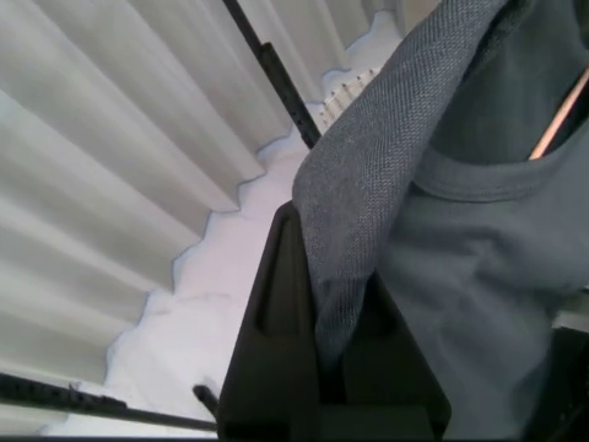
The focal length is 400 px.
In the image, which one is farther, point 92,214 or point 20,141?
point 92,214

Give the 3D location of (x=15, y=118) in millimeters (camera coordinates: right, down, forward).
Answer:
(-710, -261, 969)

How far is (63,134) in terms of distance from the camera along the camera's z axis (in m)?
1.059

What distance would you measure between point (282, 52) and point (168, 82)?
1.555ft

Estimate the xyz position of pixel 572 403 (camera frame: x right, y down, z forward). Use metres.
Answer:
(0.501, 0.330, 0.738)

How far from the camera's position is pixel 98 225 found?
4.132 feet

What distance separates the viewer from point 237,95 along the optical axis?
1.447 m

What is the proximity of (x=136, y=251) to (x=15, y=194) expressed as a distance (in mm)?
453

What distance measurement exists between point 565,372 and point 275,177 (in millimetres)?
1127

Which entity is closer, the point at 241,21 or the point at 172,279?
the point at 241,21

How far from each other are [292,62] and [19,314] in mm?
1291

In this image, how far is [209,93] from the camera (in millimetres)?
1333

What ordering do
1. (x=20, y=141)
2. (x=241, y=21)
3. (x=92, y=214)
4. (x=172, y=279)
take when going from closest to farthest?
(x=241, y=21) < (x=20, y=141) < (x=92, y=214) < (x=172, y=279)

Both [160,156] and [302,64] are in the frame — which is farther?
[302,64]

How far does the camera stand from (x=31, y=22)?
0.911 meters

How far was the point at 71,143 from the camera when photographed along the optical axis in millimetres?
1082

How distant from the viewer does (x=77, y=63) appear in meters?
1.021

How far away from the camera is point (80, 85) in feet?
3.453

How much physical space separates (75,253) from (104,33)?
0.663 metres

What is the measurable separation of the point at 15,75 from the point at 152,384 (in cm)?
102.6

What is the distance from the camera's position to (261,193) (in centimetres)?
158.3

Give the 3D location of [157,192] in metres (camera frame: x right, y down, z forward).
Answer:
(-0.476, -0.100, 1.362)

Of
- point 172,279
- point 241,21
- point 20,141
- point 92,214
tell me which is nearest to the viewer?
point 241,21
